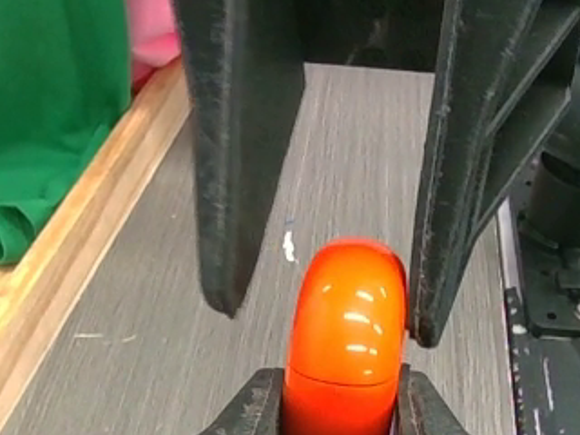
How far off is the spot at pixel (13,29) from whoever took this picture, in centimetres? 47.1
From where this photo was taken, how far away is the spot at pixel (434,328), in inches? 5.1
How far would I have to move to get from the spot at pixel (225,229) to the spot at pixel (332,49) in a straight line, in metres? 0.071
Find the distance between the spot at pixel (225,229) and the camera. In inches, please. 5.3
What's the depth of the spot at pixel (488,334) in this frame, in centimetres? 44.7
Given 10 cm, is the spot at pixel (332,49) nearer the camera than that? No.
